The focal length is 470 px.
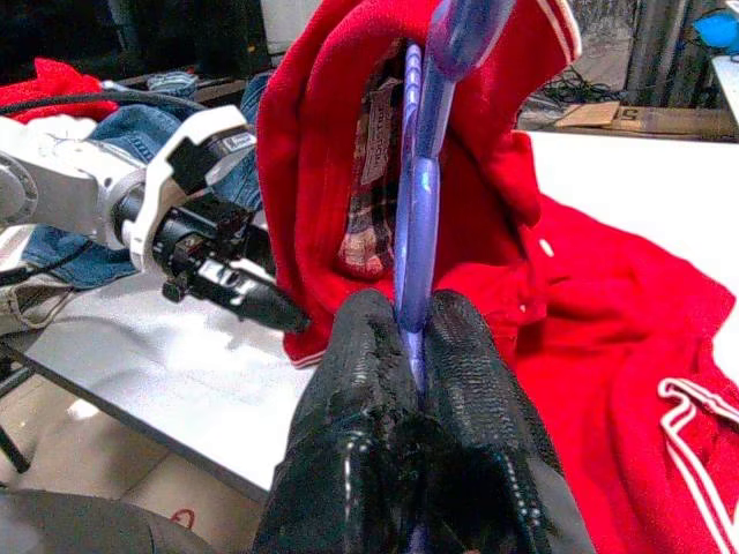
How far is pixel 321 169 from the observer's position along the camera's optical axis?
220 millimetres

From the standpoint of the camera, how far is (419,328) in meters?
0.084

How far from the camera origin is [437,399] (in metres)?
0.067

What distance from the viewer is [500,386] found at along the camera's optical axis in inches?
2.56

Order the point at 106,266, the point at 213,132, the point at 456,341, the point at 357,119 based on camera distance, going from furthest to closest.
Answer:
1. the point at 106,266
2. the point at 213,132
3. the point at 357,119
4. the point at 456,341

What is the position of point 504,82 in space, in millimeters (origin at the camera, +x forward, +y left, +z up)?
(194, -59, 80)

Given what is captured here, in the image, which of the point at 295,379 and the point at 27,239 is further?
the point at 27,239

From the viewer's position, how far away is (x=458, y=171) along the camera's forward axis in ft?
0.778

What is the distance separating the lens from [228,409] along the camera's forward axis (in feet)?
0.959

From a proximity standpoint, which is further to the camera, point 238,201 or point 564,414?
point 238,201

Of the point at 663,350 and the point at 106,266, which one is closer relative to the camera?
the point at 663,350

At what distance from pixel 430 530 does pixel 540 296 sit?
0.231 metres

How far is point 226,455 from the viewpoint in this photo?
0.864 ft

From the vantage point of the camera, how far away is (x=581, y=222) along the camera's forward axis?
45.1 cm

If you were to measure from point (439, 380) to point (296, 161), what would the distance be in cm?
17.6

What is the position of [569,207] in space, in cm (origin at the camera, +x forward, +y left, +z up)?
(48.1, -21.3, 6.8)

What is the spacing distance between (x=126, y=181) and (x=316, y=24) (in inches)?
7.48

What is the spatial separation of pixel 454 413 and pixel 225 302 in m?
0.236

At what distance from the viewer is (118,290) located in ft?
1.391

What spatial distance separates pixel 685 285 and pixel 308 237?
0.946ft

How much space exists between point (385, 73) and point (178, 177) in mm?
156

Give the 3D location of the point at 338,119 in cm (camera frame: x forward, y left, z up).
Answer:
(20.4, 1.2, 6.7)

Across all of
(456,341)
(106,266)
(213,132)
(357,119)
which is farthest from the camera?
(106,266)
